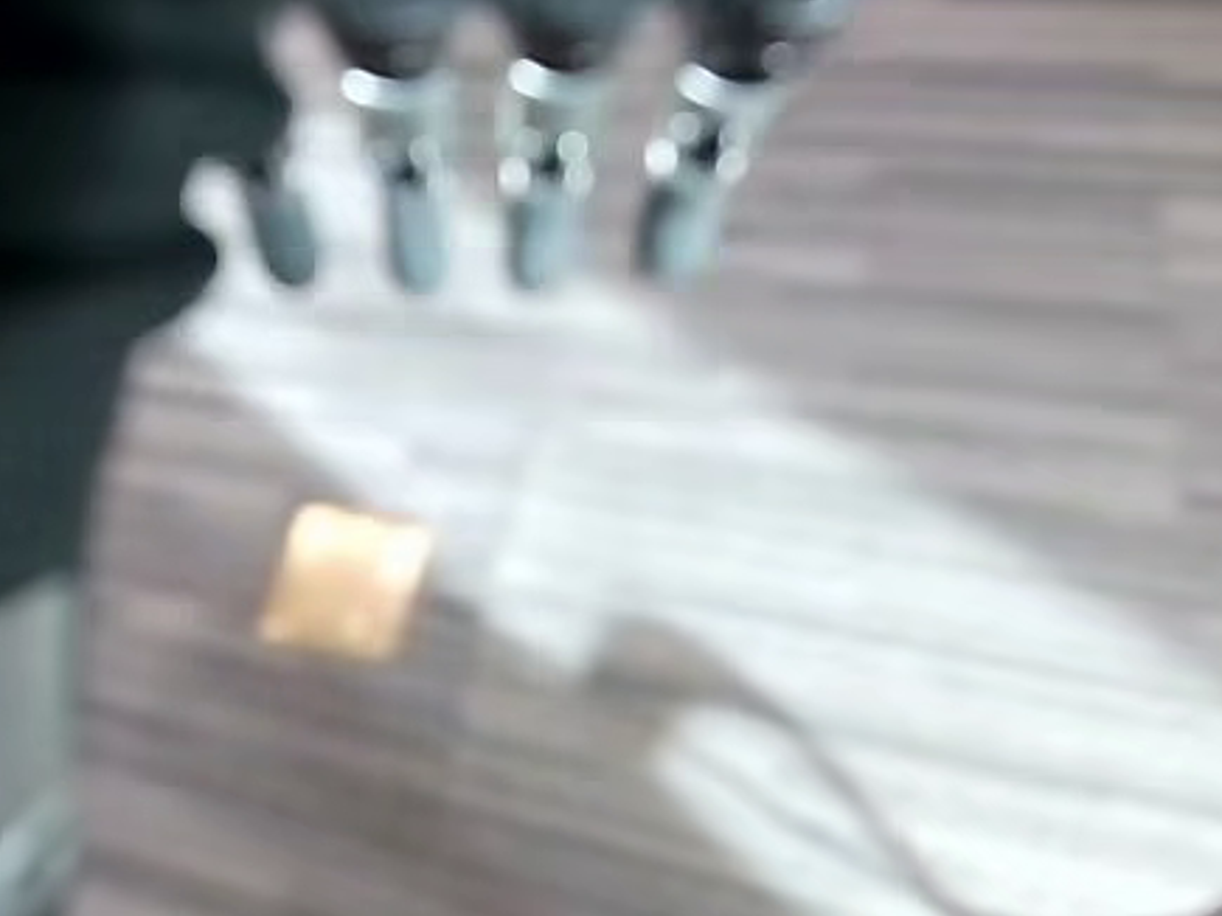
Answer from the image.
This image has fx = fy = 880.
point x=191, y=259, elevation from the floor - 43.9 cm
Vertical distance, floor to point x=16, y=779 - 42.0 cm
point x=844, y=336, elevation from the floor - 0.0 cm
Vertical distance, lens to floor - 49.4 cm
